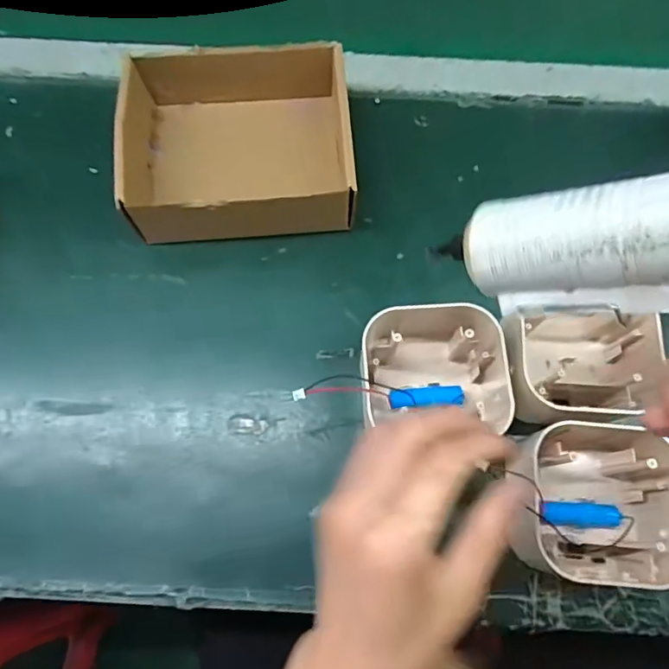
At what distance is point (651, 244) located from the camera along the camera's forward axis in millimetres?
182

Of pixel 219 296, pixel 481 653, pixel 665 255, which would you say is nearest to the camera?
pixel 665 255

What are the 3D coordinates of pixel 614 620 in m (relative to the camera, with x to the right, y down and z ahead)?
(0.177, 0.181, 0.339)

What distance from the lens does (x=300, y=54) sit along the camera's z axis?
41.4 cm

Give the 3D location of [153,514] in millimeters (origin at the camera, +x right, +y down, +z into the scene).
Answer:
(-119, 118, 351)

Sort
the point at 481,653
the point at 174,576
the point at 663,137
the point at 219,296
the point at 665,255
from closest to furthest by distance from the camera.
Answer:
the point at 665,255 → the point at 174,576 → the point at 219,296 → the point at 663,137 → the point at 481,653

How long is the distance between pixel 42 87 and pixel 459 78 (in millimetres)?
353

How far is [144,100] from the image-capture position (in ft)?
1.41

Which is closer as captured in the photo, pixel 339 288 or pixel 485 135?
pixel 339 288

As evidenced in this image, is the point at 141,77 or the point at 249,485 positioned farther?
the point at 141,77

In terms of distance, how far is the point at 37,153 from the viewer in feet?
1.44

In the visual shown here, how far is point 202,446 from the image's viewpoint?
0.37 m

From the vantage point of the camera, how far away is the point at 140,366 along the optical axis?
388 millimetres

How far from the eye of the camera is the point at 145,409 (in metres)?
0.38

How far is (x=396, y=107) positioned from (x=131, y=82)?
211 mm

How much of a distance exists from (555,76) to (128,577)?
513 mm

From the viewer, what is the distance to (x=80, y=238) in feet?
1.36

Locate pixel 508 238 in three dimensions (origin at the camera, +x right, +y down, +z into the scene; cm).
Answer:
(7.0, -3.8, 21.4)

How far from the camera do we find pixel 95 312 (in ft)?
1.31

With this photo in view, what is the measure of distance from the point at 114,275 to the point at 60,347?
66 mm

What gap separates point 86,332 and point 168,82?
0.21 meters

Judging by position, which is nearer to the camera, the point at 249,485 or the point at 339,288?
the point at 249,485

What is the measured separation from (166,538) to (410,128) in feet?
1.21
